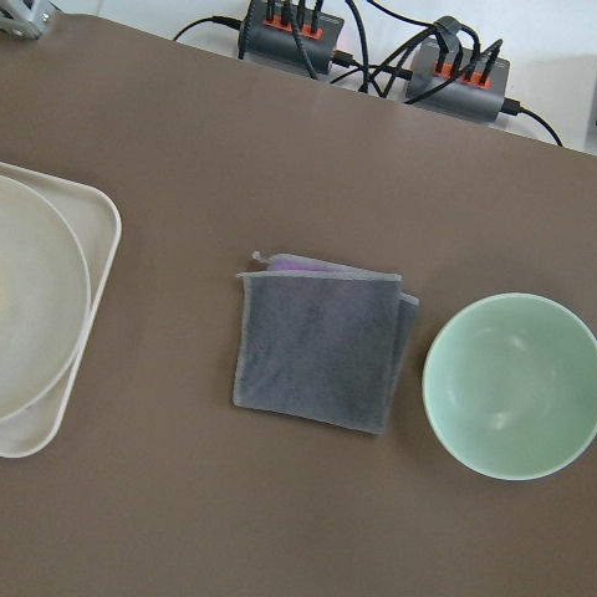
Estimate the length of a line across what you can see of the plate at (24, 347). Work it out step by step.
True size ≈ 18.0 cm
Edges: (13, 180), (13, 413)
Size in pixels = 413 - 180 = 233 px
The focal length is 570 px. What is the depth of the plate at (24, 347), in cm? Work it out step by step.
Distance from the camera = focal length * true size / size in pixels = 570 * 18.0 / 233 = 44.0 cm
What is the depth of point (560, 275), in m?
0.474
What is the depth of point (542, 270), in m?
0.474
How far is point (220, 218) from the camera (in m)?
0.460
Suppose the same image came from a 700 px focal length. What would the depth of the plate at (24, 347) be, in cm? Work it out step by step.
Distance from the camera = focal length * true size / size in pixels = 700 * 18.0 / 233 = 54.1 cm
